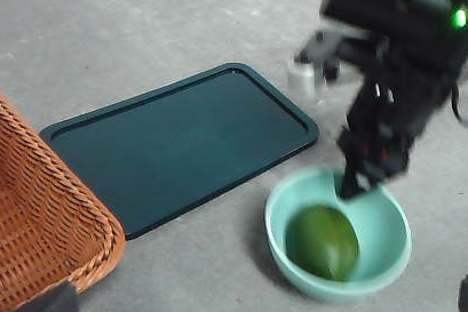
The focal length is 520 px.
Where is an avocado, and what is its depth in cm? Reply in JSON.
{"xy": [322, 242], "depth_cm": 43.4}
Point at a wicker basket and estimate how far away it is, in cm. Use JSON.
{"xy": [0, 249], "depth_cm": 42.4}
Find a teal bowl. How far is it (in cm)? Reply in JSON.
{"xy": [390, 238], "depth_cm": 45.0}
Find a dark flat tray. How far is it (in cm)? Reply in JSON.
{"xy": [183, 138], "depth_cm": 55.3}
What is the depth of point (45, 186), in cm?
43.0
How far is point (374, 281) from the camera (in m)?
0.41
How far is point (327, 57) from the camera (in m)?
0.39
